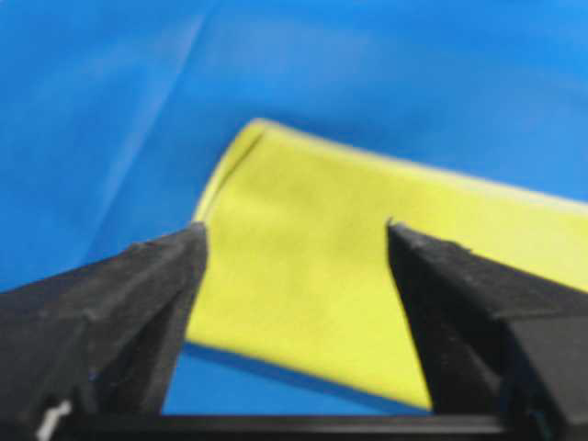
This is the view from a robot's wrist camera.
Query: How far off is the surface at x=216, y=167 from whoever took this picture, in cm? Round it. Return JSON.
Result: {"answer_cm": 35}
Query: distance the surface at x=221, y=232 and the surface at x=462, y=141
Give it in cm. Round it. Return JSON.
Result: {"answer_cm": 17}
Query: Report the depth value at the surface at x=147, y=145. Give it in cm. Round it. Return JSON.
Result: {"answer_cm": 35}
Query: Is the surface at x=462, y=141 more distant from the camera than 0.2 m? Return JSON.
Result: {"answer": true}
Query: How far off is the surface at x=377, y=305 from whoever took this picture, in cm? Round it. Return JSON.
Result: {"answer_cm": 30}
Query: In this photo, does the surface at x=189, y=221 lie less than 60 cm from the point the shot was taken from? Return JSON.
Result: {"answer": true}
